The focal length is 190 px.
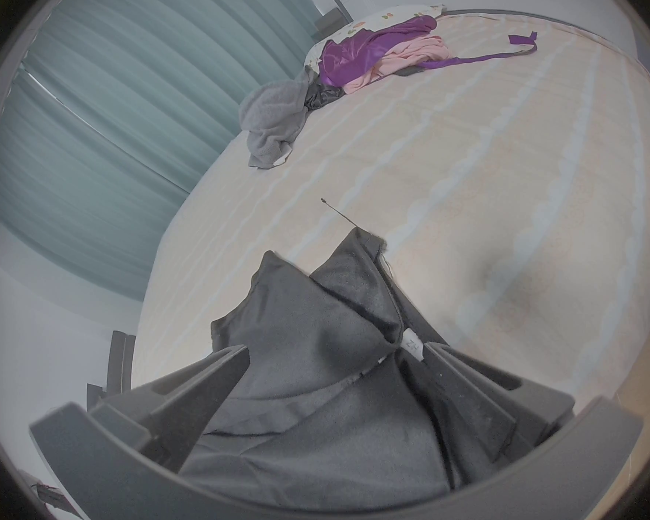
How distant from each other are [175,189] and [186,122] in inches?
21.02

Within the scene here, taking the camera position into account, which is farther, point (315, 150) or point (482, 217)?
point (315, 150)

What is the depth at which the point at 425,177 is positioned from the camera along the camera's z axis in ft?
0.484

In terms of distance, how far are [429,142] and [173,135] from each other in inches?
64.01

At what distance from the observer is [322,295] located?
0.149 metres

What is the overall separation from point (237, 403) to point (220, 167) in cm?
91.9

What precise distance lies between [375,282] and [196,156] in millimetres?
1632

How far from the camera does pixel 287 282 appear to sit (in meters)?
0.182

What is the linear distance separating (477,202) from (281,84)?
460 millimetres

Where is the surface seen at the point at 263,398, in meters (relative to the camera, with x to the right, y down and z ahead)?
(-0.054, 0.119, 0.140)

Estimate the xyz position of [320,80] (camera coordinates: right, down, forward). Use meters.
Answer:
(-0.014, -0.414, 0.336)

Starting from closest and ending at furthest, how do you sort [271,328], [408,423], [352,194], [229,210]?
[408,423]
[271,328]
[352,194]
[229,210]

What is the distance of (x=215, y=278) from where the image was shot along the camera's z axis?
11.83 inches

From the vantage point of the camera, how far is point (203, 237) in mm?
429

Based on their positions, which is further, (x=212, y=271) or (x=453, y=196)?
(x=212, y=271)

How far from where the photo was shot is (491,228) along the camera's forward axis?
0.102 m

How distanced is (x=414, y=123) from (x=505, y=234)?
166mm

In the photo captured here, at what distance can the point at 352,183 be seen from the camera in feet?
0.647

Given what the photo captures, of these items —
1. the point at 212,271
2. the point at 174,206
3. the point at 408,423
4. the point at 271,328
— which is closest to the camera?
the point at 408,423

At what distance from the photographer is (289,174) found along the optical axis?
0.289 m

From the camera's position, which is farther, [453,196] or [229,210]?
[229,210]

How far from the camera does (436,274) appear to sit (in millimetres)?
116

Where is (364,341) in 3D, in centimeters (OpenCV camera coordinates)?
(2.5, 5.2, 11.5)
